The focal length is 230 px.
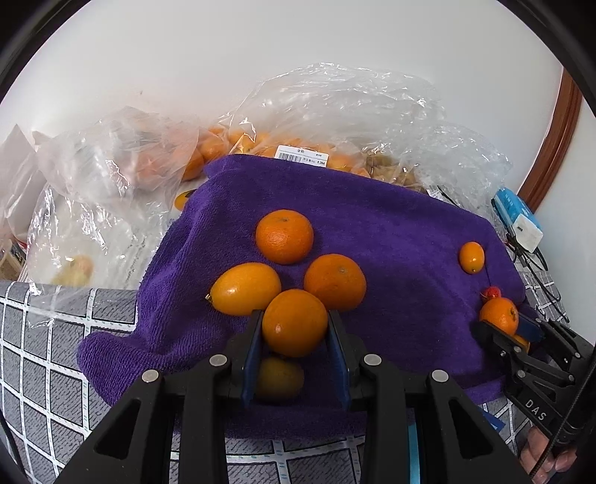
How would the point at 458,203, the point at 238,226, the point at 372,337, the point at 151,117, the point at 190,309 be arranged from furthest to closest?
the point at 458,203 → the point at 151,117 → the point at 238,226 → the point at 372,337 → the point at 190,309

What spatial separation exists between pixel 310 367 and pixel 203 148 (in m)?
0.243

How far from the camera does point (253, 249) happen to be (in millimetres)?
163

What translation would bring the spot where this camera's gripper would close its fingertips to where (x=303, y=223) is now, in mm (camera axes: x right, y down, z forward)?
(7, -59, 28)

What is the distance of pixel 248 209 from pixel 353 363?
0.458 feet

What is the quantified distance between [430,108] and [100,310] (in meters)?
0.460

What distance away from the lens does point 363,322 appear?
0.484 ft

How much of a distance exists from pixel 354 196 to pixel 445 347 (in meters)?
0.162

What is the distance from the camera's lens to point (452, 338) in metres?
0.146

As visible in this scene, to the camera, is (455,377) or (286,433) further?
(455,377)

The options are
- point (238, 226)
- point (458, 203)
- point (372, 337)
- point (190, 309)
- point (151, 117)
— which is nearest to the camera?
point (190, 309)

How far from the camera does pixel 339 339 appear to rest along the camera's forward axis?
0.087 metres

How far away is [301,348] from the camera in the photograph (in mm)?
97

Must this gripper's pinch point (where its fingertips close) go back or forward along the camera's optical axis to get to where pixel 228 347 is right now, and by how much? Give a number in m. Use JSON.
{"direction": "back", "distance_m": 0.046}

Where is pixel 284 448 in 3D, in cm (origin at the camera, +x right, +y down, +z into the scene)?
(-0.5, 10.3, 9.3)

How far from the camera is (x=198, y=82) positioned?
8.97 inches

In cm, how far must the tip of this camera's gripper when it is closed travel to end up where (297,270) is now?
4.4

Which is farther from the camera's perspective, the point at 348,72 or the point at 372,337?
the point at 348,72

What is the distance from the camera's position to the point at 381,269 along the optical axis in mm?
181

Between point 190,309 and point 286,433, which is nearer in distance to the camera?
point 286,433

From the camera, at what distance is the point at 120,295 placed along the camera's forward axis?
124mm

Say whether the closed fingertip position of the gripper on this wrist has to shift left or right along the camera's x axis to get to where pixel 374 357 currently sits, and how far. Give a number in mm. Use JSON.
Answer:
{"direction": "right", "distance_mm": 29}

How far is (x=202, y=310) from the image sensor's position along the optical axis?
0.382ft

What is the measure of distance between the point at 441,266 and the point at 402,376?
0.586 ft

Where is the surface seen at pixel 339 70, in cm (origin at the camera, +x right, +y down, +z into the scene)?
(5.4, -22.5, 20.1)

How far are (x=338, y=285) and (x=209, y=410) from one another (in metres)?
0.099

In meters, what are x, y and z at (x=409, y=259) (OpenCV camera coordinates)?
(0.107, 0.001, 0.194)
